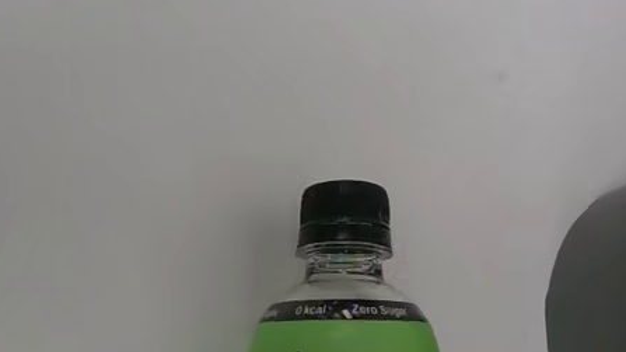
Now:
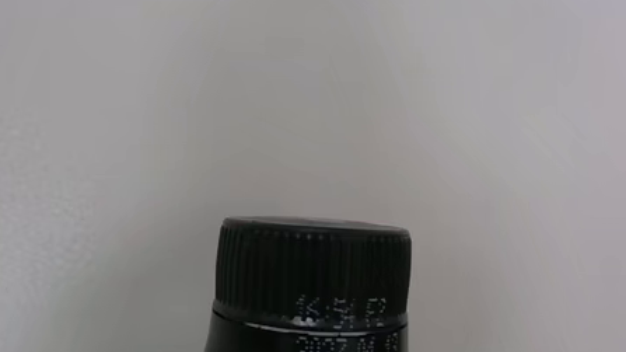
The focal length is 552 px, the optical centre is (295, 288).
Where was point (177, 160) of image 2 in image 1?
[204, 200]
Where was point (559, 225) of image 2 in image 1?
[421, 241]
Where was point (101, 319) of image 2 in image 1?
[163, 283]
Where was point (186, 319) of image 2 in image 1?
[210, 285]
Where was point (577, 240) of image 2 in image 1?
[433, 250]
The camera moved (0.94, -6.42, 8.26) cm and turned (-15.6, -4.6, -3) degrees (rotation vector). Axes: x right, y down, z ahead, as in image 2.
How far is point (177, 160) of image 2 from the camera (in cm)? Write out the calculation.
Match in image 1: (204, 200)
Lens distortion: small
Corrected for the turn = (204, 200) rotated by (15.6, 4.6, 3) degrees = (253, 32)
Parallax in y = 32 - 160 = -128 px
Pixels from centre = 32 - 288 = -256 px
Depth = (focal length * move down - pixels from centre * move ahead) / parallax = (552 * (-6.42) - (-256) * 8.26) / (-128) = (-3543.84 - (-2114.56)) / (-128) = -1429.28 / (-128) = 11.2 cm
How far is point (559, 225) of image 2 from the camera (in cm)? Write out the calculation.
Match in image 1: (421, 241)
Lens distortion: small
Corrected for the turn = (421, 241) rotated by (15.6, 4.6, 3) degrees = (485, 88)
Parallax in y = 88 - 225 = -137 px
Pixels from centre = 88 - 288 = -200 px
Depth = (focal length * move down - pixels from centre * move ahead) / parallax = (552 * (-6.42) - (-200) * 8.26) / (-137) = (-3543.84 - (-1652)) / (-137) = -1891.84 / (-137) = 13.8 cm
